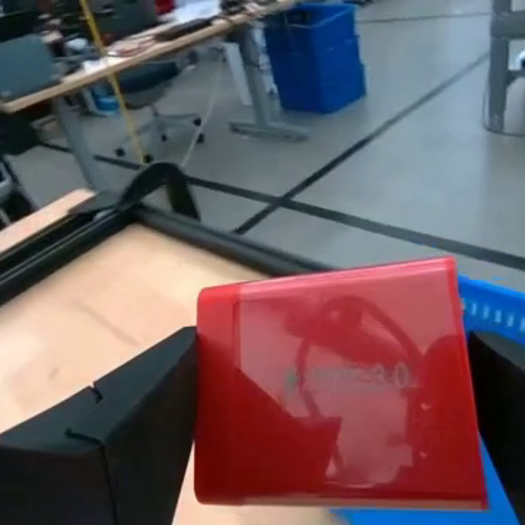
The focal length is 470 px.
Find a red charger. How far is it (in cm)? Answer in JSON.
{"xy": [336, 428], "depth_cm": 8.4}
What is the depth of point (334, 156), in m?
2.62
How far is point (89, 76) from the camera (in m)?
1.89
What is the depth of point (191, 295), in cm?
41.5
